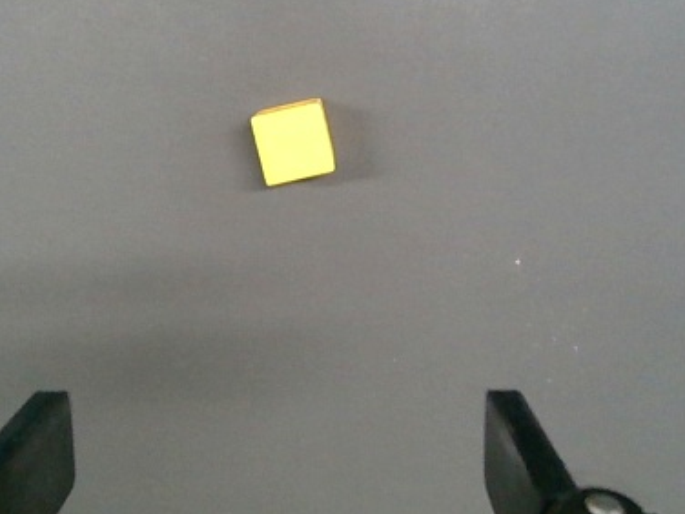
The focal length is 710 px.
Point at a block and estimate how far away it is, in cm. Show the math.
Position in the image: (292, 135)
Endpoints: (285, 104), (301, 179)
Apparent span = √((301 − 285)² + (179 − 104)²) = 77 px
True span ≈ 5.3 cm
Depth = focal length × true span / apparent span = 710 × 5.3 / 77 = 48.9 cm
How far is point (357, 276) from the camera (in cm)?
55.8
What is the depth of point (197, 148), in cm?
54.5
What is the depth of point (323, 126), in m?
0.49
